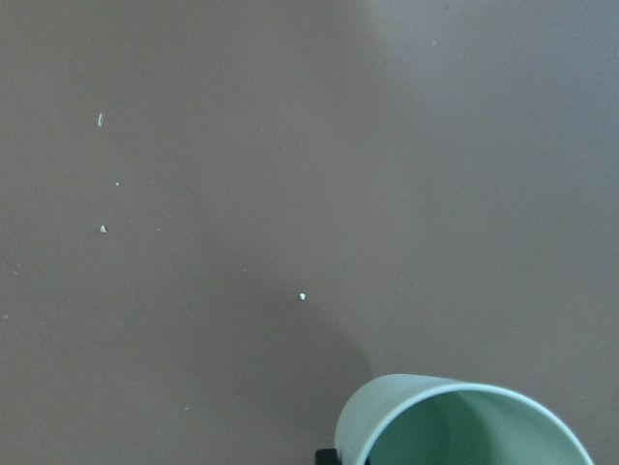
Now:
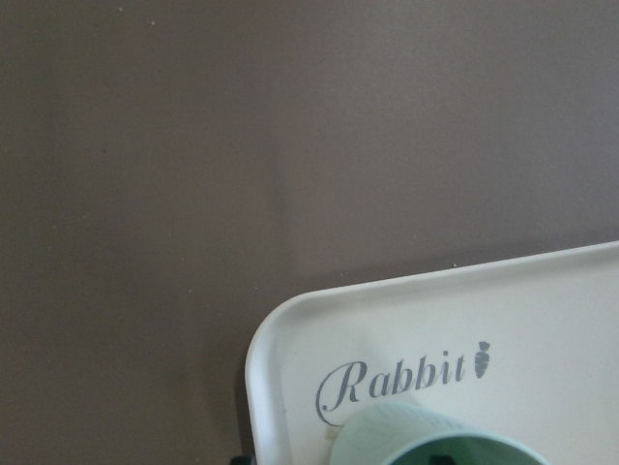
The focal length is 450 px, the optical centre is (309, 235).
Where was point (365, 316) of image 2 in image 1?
out of view
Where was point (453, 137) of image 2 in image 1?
out of view
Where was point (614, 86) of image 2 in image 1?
out of view
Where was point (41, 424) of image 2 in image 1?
out of view
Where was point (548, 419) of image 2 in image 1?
out of view
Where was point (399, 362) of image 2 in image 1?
out of view
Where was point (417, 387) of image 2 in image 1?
out of view
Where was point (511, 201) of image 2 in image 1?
out of view
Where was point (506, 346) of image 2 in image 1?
out of view
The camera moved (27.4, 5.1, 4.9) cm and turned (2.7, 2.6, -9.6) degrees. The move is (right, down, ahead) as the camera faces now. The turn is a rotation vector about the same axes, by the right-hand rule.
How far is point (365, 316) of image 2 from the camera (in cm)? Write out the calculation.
Match in image 1: out of view, so can't triangulate
Estimated depth: about 21.5 cm
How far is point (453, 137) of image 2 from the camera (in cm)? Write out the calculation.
Match in image 1: out of view, so can't triangulate
Estimated depth: about 23.3 cm
